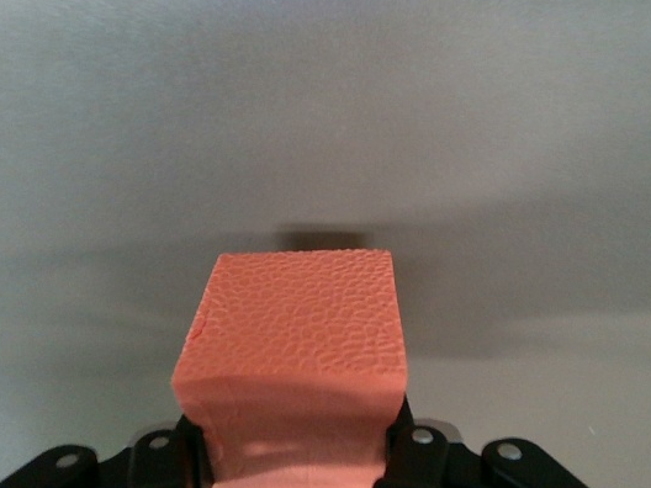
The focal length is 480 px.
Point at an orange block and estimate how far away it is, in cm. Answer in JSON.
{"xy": [291, 372], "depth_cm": 12.5}
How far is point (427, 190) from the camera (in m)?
0.172
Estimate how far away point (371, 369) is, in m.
0.125
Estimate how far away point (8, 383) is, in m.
0.245
